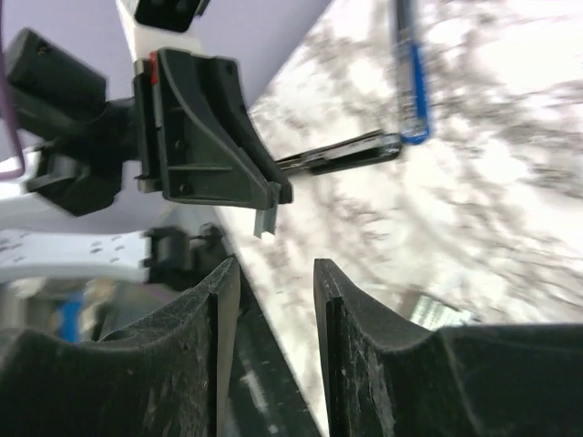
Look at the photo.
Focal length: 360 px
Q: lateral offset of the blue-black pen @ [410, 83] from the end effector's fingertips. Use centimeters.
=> Right: 16.1cm
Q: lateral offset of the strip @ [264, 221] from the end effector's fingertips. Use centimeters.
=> Left: 1.1cm
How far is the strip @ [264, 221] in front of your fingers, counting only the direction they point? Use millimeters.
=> 66mm
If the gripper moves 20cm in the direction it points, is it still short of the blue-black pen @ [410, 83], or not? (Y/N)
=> Y
